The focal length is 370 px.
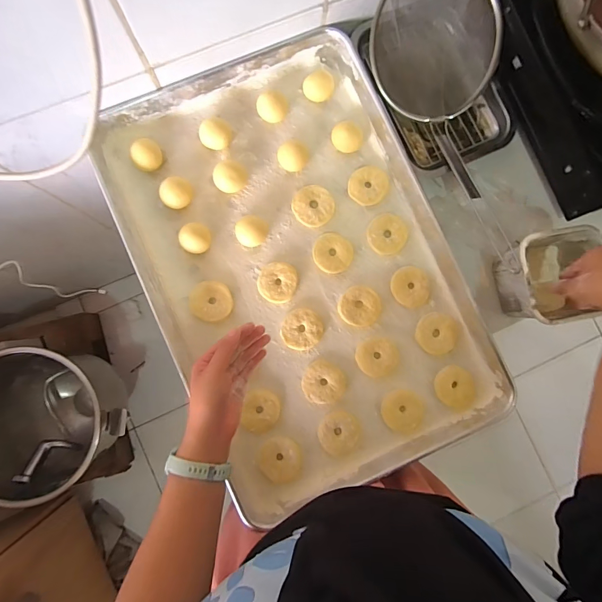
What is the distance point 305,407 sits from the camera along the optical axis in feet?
1.723

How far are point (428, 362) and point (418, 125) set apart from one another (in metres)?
0.362

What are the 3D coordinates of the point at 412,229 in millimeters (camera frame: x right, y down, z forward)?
(166, -106, 545)

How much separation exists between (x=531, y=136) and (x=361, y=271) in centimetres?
33.4

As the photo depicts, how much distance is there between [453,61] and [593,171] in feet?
0.849

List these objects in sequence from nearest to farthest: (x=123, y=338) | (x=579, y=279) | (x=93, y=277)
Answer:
(x=579, y=279) < (x=93, y=277) < (x=123, y=338)

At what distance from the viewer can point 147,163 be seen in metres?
0.518

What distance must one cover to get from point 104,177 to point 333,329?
379 mm

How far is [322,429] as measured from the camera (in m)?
0.516

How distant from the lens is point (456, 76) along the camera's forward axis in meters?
0.554

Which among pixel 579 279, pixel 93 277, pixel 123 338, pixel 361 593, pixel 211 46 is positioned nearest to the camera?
pixel 361 593

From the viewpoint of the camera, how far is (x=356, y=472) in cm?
50.2

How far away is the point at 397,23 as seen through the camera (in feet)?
1.718

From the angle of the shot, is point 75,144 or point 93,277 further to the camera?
point 93,277

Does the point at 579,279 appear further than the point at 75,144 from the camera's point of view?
No

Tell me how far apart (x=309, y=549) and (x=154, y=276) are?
389 millimetres

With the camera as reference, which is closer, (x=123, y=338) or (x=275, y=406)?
(x=275, y=406)

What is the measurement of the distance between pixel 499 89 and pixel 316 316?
17.34 inches

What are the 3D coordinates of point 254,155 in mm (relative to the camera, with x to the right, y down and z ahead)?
(-69, -218, 547)

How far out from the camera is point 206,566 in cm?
36.3

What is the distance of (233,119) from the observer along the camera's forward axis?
554 millimetres

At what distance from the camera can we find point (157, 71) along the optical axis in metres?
0.476

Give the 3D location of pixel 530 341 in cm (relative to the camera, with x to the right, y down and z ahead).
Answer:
(78.2, 13.6, 124.5)
